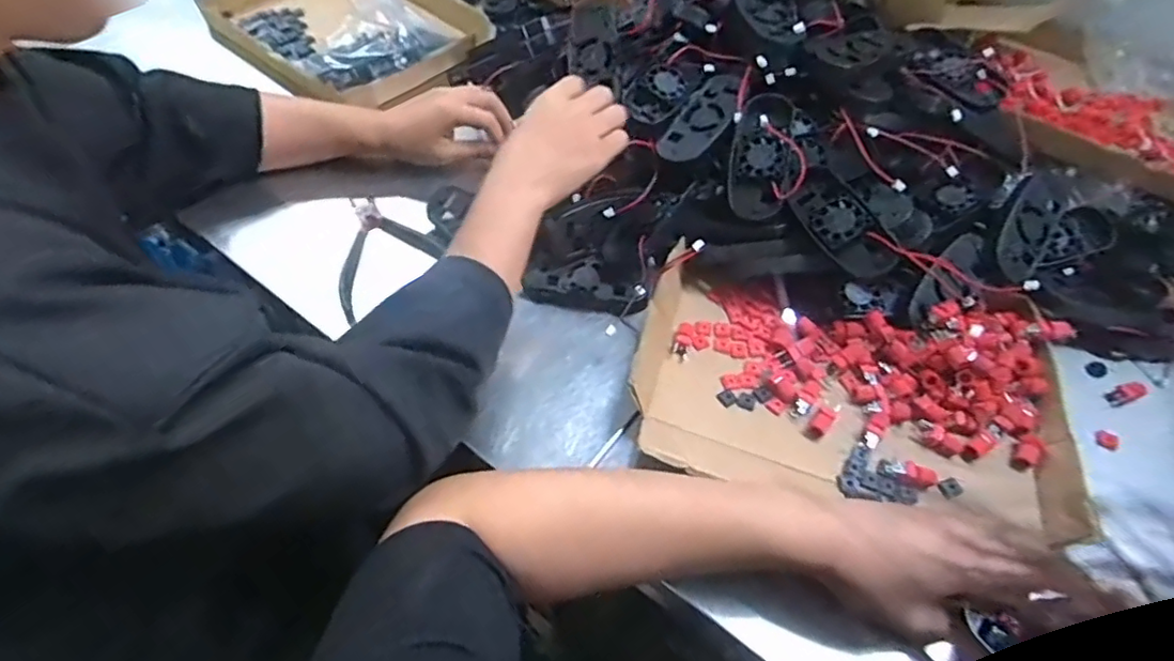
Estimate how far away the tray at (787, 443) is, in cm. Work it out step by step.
Edges: (631, 363), (1082, 464)
Real size ~ 37.3 cm
Apparent size = sqrt((1082 - 631)**2 + (464 - 363)**2) = 462 px
Focal length ~ 630 px
Distance = focal length * real size / apparent size = 630 * 37.3 / 462 = 50.9 cm
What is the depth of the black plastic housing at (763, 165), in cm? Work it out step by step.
Edges: (777, 93), (754, 221)
Real size ~ 11.4 cm
Apparent size = sqrt((777 - 754)**2 + (221 - 93)**2) = 130 px
Distance = focal length * real size / apparent size = 630 * 11.4 / 130 = 55.2 cm
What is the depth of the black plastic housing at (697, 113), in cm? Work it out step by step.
Edges: (737, 75), (670, 162)
Real size ~ 10.1 cm
Apparent size = sqrt((737 - 670)**2 + (162 - 75)**2) = 110 px
Distance = focal length * real size / apparent size = 630 * 10.1 / 110 = 57.8 cm
